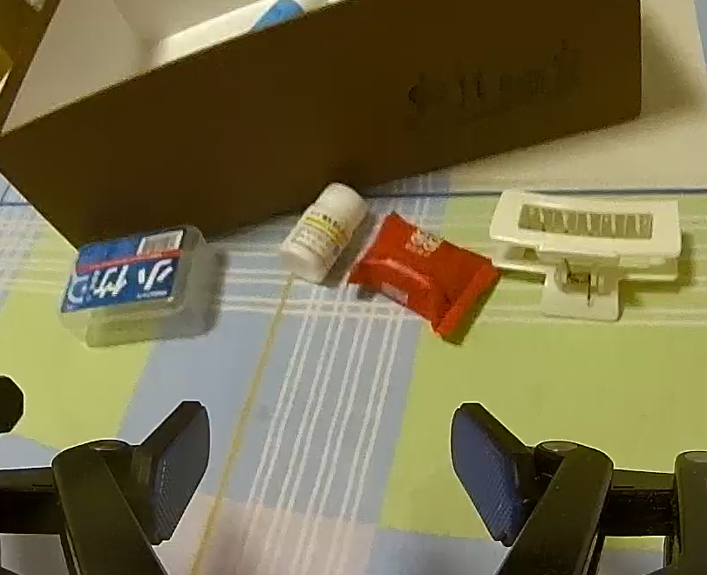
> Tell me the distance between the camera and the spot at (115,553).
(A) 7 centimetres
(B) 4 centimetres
A
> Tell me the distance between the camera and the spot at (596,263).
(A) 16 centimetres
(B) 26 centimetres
B
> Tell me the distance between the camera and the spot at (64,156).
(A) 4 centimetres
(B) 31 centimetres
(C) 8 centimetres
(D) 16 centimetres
B
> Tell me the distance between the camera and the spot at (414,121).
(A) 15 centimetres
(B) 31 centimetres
B
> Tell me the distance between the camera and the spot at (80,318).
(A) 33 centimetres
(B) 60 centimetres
A
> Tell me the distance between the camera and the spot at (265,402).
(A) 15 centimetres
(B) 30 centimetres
B
